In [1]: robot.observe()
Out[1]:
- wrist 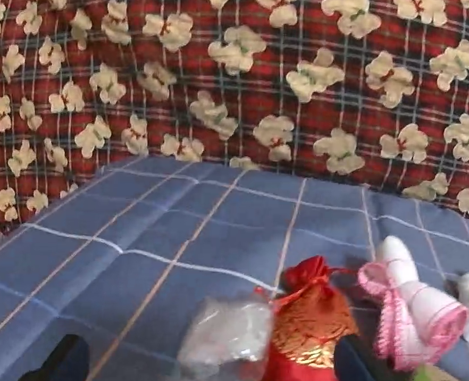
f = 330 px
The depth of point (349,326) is 7.1 inches.
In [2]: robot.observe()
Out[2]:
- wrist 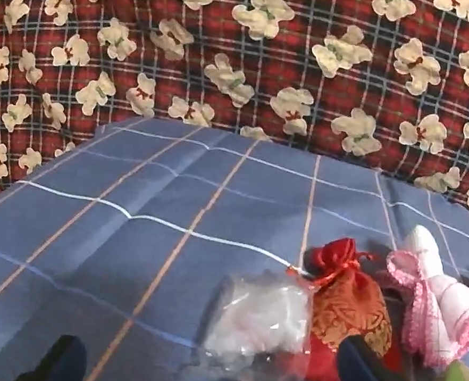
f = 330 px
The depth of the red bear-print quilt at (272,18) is 15.0 inches.
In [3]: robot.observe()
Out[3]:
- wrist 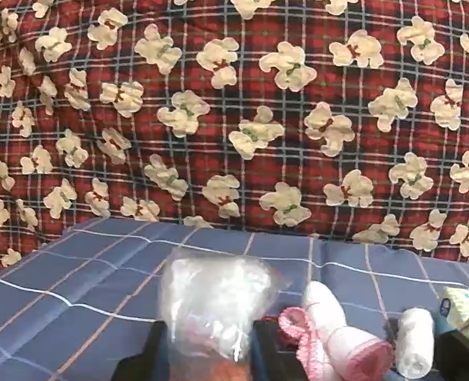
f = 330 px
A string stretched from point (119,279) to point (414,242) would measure 17.7 inches.
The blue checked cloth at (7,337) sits 8.3 inches from the camera.
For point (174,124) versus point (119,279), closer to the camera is point (119,279).
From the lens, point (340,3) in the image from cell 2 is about 13.6 inches away.
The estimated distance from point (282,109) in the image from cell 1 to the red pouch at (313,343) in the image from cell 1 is 13.5 inches.
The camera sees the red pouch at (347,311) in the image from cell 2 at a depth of 6.4 inches.
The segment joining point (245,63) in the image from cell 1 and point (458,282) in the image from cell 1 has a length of 14.5 inches.
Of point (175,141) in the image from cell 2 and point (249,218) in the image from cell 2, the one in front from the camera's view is point (249,218) in the image from cell 2.
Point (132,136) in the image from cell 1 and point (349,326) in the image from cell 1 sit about 18.8 inches from each other.
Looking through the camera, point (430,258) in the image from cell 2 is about 8.1 inches away.
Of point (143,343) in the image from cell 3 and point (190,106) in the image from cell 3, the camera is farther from point (190,106) in the image from cell 3.
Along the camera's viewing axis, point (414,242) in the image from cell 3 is 18.7 inches out.
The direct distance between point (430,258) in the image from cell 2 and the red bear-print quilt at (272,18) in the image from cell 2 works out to 13.2 inches.
